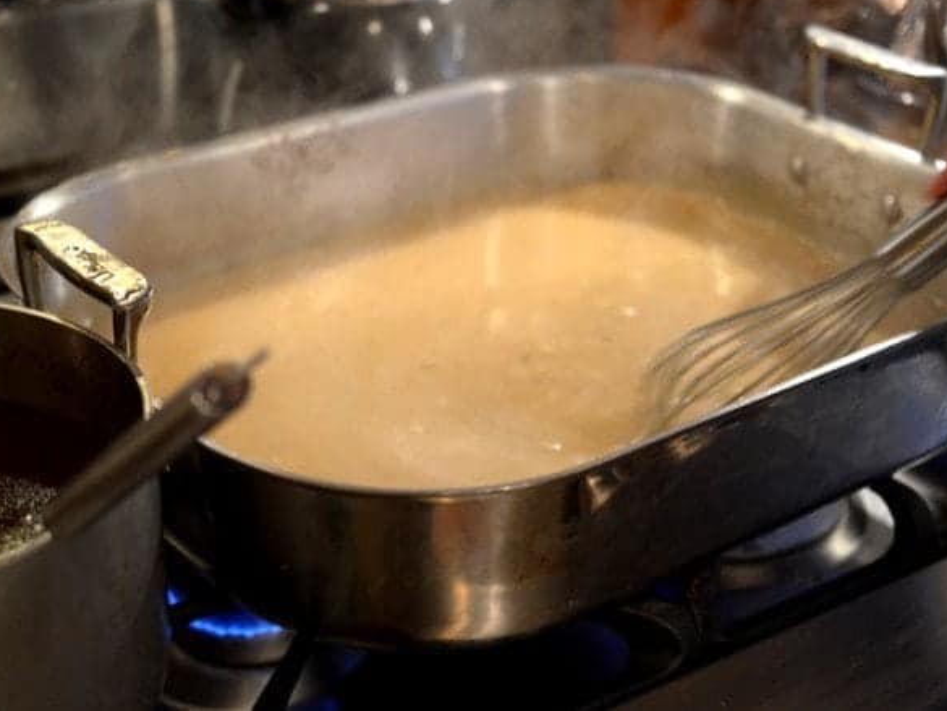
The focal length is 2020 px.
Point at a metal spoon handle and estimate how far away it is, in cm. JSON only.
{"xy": [148, 447], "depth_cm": 61.5}
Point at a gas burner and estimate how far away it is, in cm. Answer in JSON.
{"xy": [798, 557], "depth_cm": 87.1}
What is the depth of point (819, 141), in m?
1.048
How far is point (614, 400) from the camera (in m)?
0.949
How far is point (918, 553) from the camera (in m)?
0.854
